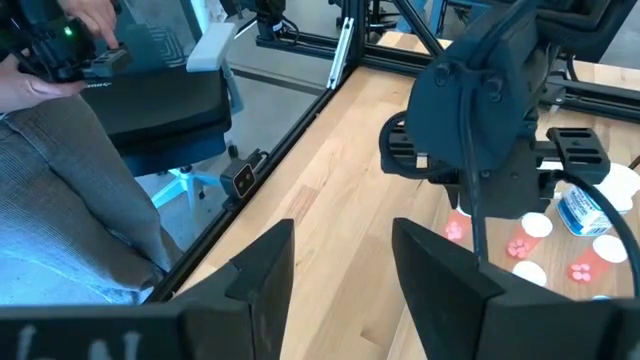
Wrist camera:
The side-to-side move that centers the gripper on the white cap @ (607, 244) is 272 millimetres to the right.
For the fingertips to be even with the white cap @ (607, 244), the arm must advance 174 millimetres.
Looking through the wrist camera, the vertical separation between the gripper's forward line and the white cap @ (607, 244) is 115 millimetres down.
